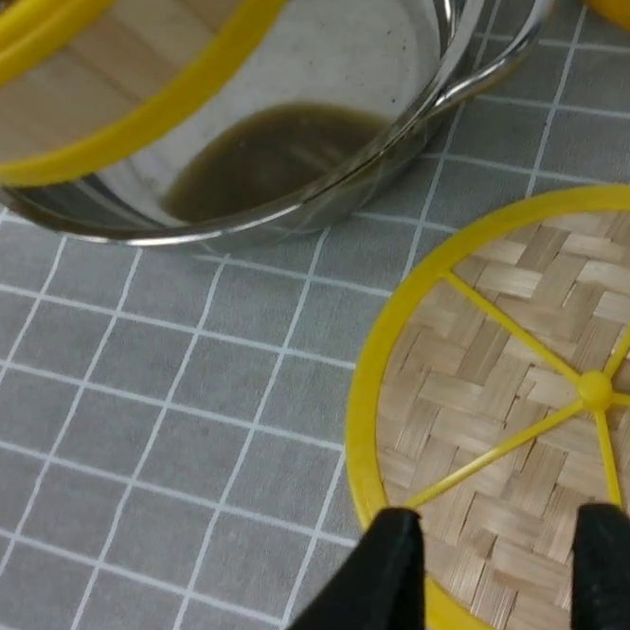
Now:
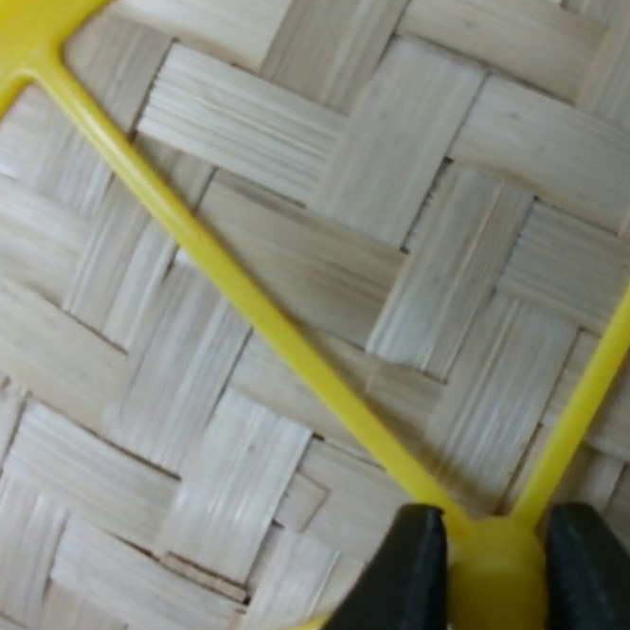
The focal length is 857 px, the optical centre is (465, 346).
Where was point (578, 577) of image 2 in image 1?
on the gripper
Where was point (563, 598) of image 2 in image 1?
on the gripper
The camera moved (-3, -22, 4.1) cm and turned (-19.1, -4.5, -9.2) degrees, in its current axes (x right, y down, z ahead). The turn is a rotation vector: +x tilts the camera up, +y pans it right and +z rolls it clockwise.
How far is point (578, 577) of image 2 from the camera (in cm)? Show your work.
Match in image 1: it moves with the camera, so can't triangulate
Estimated depth ≈ 9.5 cm
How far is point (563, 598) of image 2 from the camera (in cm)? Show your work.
Match in image 1: it moves with the camera, so can't triangulate
Estimated depth ≈ 9.8 cm
